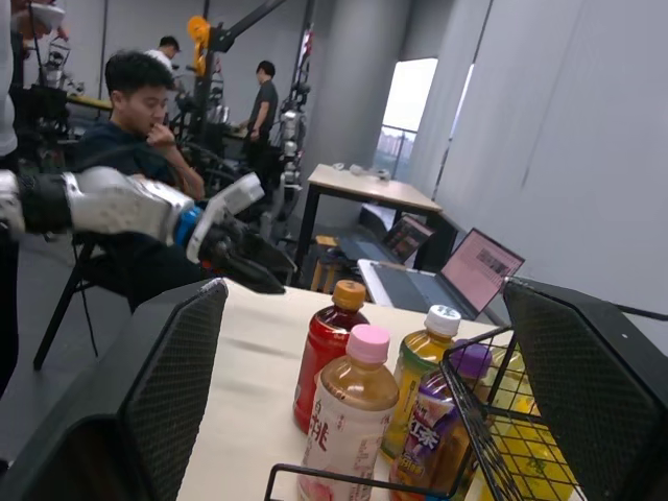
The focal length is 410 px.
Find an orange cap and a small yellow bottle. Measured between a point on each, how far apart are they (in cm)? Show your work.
Orange cap: pixel (349, 296), depth ≈ 39.2 cm
Small yellow bottle: pixel (423, 349), depth ≈ 37.0 cm
Gap across the image ≈ 8.0 cm
Depth gap = 39.2 - 37.0 = 2.2 cm
Straight-line distance = √(gap across the image² + depth gap²) = √(8.0² + 2.2²) = 8.3 cm
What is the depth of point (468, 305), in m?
1.165
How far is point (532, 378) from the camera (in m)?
0.091
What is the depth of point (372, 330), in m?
0.309
